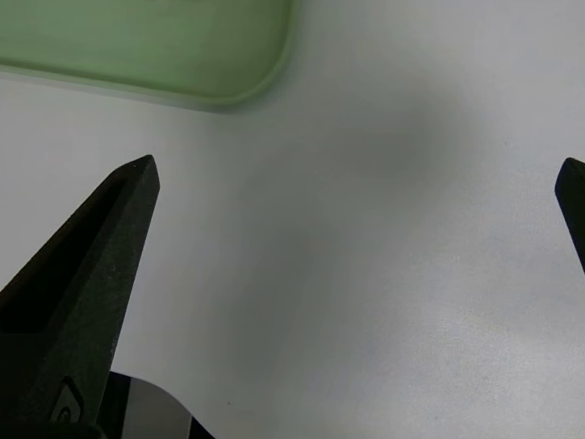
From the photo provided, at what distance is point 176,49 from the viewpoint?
0.838 ft

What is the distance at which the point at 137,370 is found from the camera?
0.275 meters

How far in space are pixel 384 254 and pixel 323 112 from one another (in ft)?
0.239

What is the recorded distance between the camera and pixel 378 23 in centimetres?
23.7

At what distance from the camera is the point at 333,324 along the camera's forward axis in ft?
0.828

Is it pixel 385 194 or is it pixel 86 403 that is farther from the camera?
pixel 385 194

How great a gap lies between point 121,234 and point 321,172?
0.158 meters

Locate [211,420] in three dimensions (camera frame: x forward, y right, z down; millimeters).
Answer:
(269, -41, 101)

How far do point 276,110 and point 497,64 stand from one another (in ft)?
0.338

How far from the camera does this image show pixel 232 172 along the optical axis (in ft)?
0.842

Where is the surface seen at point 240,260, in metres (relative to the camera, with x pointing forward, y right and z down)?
(0.259, -0.025, 0.020)

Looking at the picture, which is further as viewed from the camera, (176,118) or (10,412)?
(176,118)

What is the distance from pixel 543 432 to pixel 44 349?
0.771 feet

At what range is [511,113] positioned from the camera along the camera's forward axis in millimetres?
229

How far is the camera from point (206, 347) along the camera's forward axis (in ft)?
0.874

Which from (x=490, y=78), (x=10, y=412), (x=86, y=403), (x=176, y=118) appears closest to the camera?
(x=10, y=412)

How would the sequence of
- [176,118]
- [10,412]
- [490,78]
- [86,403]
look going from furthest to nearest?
[176,118], [490,78], [86,403], [10,412]

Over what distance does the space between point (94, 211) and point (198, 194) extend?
164 mm

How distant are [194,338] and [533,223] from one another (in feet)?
0.563

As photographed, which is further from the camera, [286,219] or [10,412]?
[286,219]

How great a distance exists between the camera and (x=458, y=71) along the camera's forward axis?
0.232 m

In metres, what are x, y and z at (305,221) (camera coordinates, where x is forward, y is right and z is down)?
(0.251, 0.006, 0.001)

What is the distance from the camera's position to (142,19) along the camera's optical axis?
0.845ft
